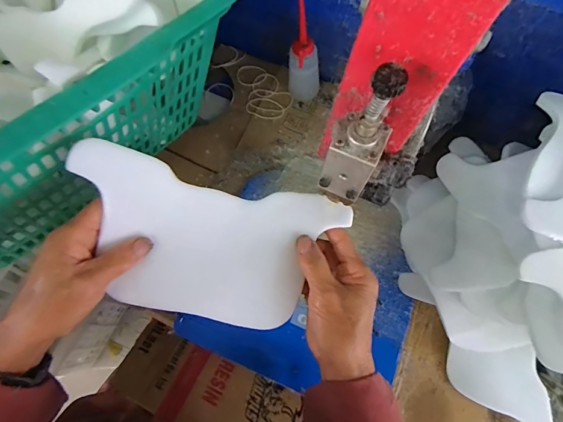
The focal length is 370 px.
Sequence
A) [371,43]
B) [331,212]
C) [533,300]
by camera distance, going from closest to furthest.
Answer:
1. [371,43]
2. [331,212]
3. [533,300]

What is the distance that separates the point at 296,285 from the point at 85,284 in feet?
0.616

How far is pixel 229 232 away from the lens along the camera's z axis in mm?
344

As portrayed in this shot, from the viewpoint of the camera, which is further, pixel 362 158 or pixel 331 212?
pixel 331 212

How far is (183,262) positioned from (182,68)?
205 mm

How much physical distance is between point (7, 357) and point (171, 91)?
0.294 meters

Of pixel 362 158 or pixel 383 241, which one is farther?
pixel 383 241

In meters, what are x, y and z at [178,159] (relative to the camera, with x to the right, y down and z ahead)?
(-0.170, -0.084, 0.586)

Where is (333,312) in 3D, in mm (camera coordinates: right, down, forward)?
(44, 89, 324)

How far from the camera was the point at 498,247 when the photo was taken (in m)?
0.433

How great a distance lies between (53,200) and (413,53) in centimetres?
35.7

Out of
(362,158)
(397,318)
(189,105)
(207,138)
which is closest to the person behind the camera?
(362,158)

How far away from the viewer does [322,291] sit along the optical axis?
33.0 centimetres

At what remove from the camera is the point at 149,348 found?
0.562 m

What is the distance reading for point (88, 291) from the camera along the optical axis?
28.1 centimetres

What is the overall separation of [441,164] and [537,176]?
0.113m

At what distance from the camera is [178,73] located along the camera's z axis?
38.0 centimetres

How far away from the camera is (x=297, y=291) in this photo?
14.00 inches

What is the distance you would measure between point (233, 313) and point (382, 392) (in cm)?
14.7

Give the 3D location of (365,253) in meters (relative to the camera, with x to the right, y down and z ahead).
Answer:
(0.123, 0.064, 0.559)

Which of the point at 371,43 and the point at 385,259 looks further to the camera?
the point at 385,259

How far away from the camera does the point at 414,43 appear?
0.204m

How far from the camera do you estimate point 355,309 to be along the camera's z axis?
32.7 centimetres
